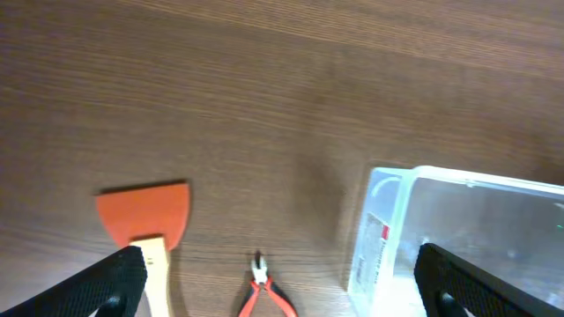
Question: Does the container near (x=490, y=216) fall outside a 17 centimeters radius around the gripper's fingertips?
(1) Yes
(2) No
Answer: 1

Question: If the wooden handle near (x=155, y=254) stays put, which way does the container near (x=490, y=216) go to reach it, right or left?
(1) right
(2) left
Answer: 2

